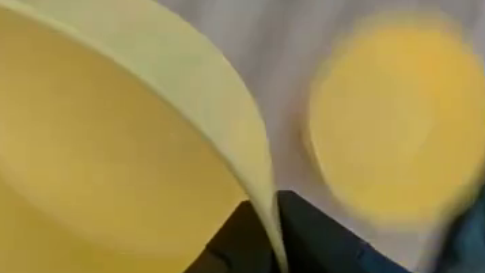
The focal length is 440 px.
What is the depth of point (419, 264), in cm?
30.8
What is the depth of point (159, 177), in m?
0.13
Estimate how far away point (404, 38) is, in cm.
26.6
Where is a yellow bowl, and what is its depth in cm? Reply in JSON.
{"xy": [400, 131], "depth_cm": 29.0}
